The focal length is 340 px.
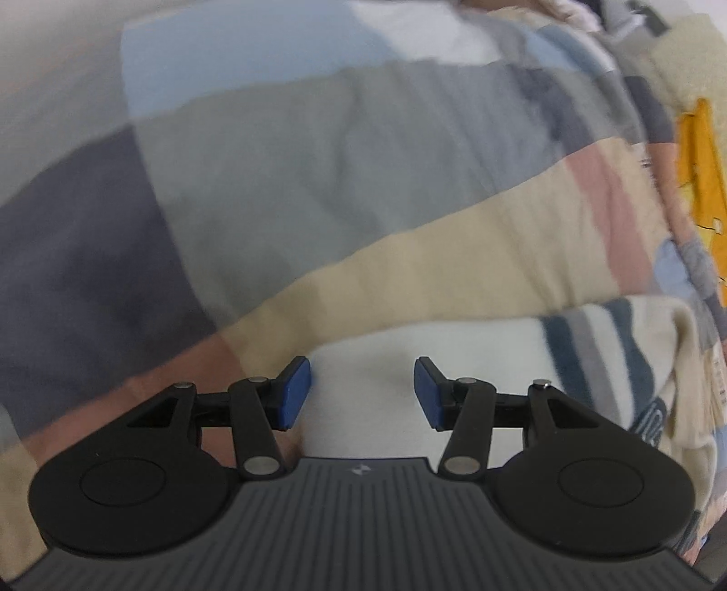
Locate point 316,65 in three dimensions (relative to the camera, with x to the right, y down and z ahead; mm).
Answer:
(-45, -200, 262)

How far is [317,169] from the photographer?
9.30 inches

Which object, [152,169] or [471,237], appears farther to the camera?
[471,237]

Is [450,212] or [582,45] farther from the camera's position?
[582,45]

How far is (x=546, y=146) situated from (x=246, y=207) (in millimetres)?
367

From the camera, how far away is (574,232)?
13.69 inches

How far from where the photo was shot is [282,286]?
20.9cm

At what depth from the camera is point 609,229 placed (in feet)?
1.300

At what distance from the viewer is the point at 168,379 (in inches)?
6.66

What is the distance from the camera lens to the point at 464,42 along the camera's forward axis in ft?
1.203

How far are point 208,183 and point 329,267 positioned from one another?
99 millimetres

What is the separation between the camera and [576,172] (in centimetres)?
38.4

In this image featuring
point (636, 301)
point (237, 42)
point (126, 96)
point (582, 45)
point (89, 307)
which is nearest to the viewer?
point (89, 307)

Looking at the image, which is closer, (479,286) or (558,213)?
(479,286)

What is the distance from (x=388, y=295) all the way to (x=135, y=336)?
0.167m

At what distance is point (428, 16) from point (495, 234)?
1.109 ft

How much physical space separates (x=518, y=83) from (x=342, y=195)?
34.9 cm

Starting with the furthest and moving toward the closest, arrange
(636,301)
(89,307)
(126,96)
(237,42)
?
(636,301) > (237,42) > (126,96) > (89,307)

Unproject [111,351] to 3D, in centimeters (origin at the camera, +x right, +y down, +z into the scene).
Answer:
(-14.9, 3.9, 15.7)

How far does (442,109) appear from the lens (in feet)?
1.004

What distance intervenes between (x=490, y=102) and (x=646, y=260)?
1.296 ft

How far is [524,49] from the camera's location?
44.0 cm

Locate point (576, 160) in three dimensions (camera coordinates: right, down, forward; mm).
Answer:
(299, -178, 392)
